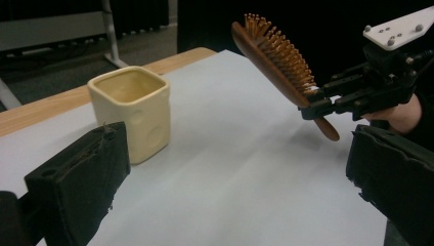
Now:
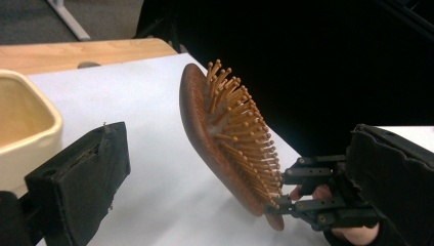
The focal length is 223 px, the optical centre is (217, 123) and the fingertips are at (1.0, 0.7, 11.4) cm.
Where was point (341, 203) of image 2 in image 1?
[371, 90]
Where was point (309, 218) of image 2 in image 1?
[349, 107]
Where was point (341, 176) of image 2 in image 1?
[368, 73]
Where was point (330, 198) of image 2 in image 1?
[361, 90]
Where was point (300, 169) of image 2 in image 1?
[334, 81]
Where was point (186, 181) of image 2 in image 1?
[255, 129]
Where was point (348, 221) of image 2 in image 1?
[379, 98]
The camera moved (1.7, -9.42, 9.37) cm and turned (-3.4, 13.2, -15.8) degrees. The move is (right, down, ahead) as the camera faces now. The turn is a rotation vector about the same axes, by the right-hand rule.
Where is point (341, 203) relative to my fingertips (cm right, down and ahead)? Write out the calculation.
In image 1: (371, 90)
Lens distortion: small
With the camera's turn undone = (371, 90) rotated by (3.4, -13.2, 15.8) degrees = (310, 113)
Shift in y = 113 − 203 = -90 px
Pixels from centre = 113 − 123 = -10 px
Depth = (focal length × move down − pixels from centre × move ahead) ÷ shift = (223 × (-9.42) − (-10) × 9.37) ÷ (-90) = (-2100.66 − (-93.7)) ÷ (-90) = -2006.96 ÷ (-90) = 22.3 cm
Right of the camera ≈ 12.6 cm
Down from the camera ≈ 8.1 cm
From the fingertips = (right, down, depth) − fingertips = (12.6, 8.1, 22.3) − (1.0, 0.7, 11.4) = (11.6, 7.4, 10.9) cm
Would the fingertips close on that exact spot? no
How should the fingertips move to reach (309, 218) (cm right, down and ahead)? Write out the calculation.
In image 1: (349, 107)
Lens distortion: small
With the camera's turn undone = (349, 107) rotated by (3.4, -13.2, 15.8) degrees = (289, 122)
Shift in y = 122 − 218 = -96 px
Pixels from centre = 122 − 123 = -1 px
Depth = (focal length × move down − pixels from centre × move ahead) ÷ shift = (223 × (-9.42) − (-1) × 9.37) ÷ (-96) = (-2100.66 − (-9.37)) ÷ (-96) = -2091.29 ÷ (-96) = 21.8 cm
Right of the camera ≈ 9.1 cm
Down from the camera ≈ 9.4 cm
From the fingertips = (right, down, depth) − fingertips = (9.1, 9.4, 21.8) − (1.0, 0.7, 11.4) = (8.1, 8.7, 10.4) cm
Would the fingertips close on that exact spot? no
